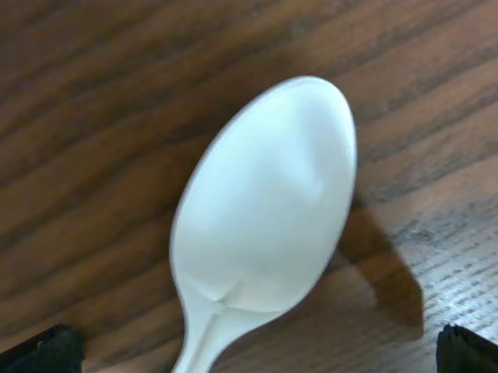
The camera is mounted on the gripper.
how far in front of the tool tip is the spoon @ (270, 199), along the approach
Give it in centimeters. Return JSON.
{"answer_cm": 1.1}

